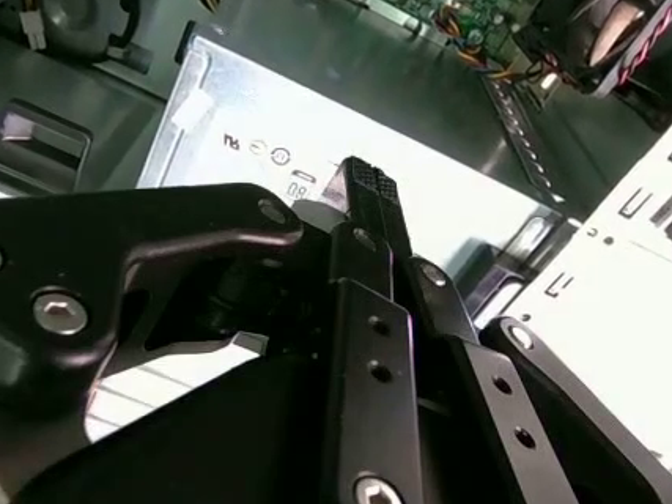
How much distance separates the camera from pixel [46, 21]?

around 32.7 centimetres

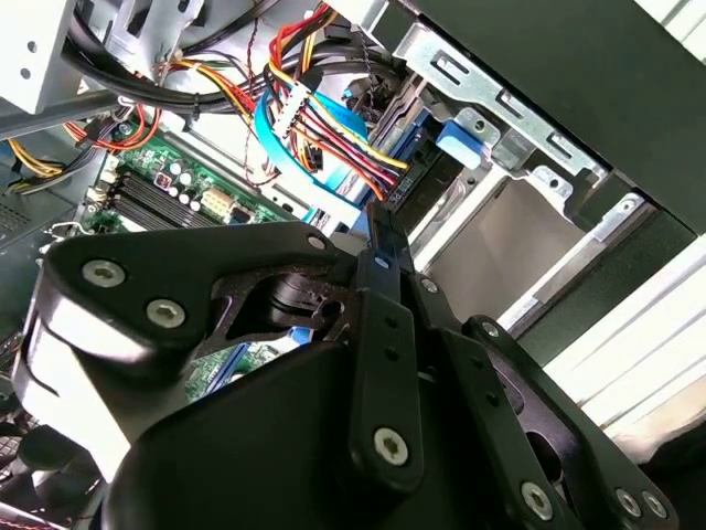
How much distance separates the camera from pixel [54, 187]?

around 33.8 centimetres

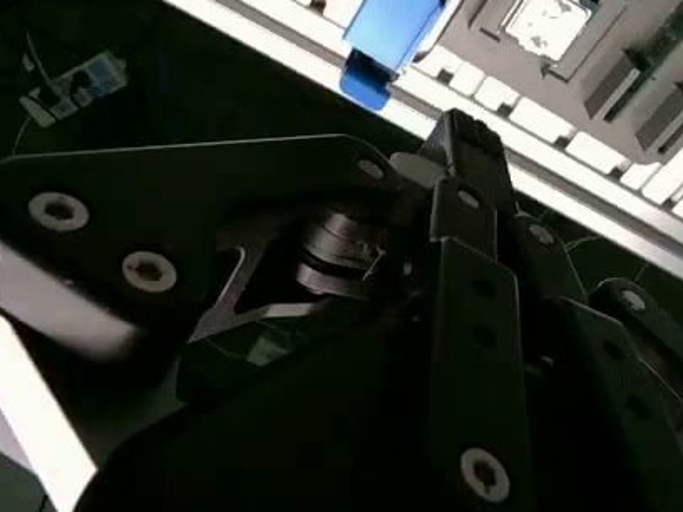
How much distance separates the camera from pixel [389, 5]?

around 18.6 centimetres

